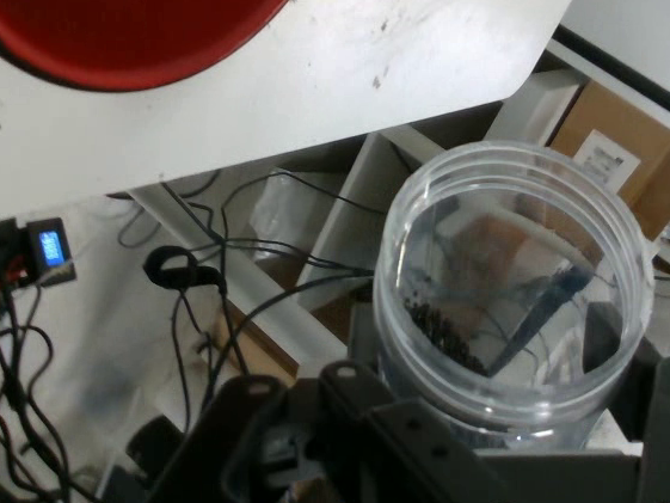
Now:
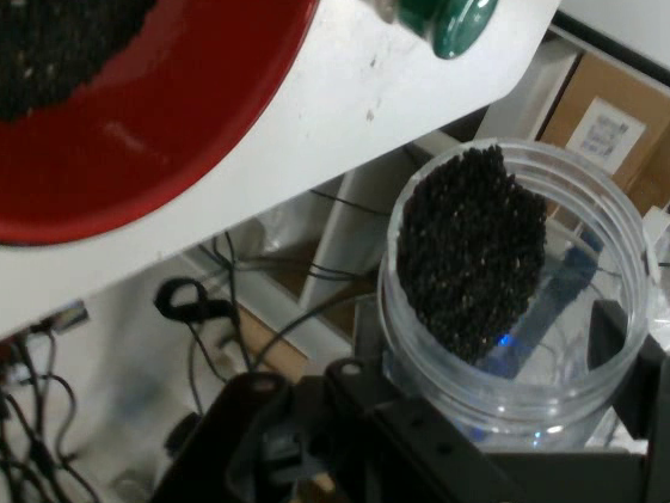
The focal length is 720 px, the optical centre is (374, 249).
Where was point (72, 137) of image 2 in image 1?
[97, 3]
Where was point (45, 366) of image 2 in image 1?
[27, 316]
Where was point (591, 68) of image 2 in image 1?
[591, 100]
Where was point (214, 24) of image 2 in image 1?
out of view
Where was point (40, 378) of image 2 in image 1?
[19, 328]
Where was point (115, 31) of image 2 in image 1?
out of view
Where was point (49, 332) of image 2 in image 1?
[36, 283]
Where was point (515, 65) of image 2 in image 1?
[520, 67]
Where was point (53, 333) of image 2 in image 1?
[40, 285]
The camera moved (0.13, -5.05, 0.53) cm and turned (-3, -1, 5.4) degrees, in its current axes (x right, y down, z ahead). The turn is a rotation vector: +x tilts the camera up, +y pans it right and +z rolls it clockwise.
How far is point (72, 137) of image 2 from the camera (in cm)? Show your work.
Match in image 1: (97, 3)
Lens distortion: small
With the camera's turn undone = (97, 3) rotated by (3, 1, -5.4) degrees = (82, -11)
Shift in y = -11 - 137 = -148 px
Pixels from centre = -11 - 249 = -260 px
Depth = (focal length * move down - pixels from centre * move ahead) / shift = (720 * (-5.05) - (-260) * 0.53) / (-148) = (-3636 - (-137.8)) / (-148) = -3498.2 / (-148) = 23.6 cm
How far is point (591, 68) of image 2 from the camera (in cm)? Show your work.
Match in image 1: (591, 100)
Lens distortion: small
With the camera's turn undone = (591, 100) rotated by (3, 1, -5.4) degrees = (591, 39)
Shift in y = 39 - 68 = -29 px
Pixels from centre = 39 - 249 = -210 px
Depth = (focal length * move down - pixels from centre * move ahead) / shift = (720 * (-5.05) - (-210) * 0.53) / (-29) = (-3636 - (-111.3)) / (-29) = -3524.7 / (-29) = 121.5 cm
